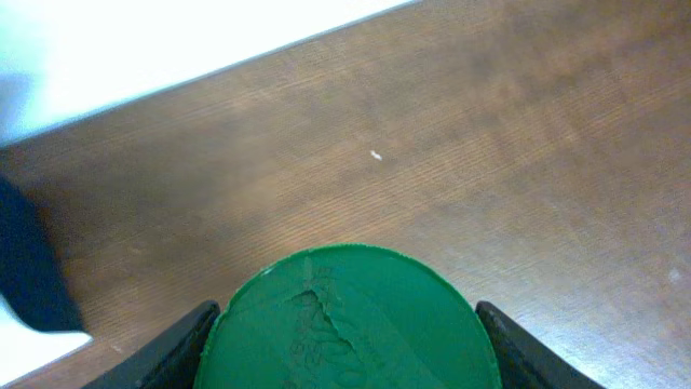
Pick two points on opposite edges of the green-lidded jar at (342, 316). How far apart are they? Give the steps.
Actual size ≈ 5.4 cm
Edges: (220, 316), (475, 316)
Size in pixels = 475 - 220 = 255 px
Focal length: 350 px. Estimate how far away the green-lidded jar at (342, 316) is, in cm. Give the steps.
Depth = focal length × actual size / size in pixels = 350 × 5.4 / 255 = 7.4 cm
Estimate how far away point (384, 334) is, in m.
0.070
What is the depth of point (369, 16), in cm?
25.9
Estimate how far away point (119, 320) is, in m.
0.208
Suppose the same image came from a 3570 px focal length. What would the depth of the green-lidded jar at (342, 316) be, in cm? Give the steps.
Depth = focal length × actual size / size in pixels = 3570 × 5.4 / 255 = 75.6 cm
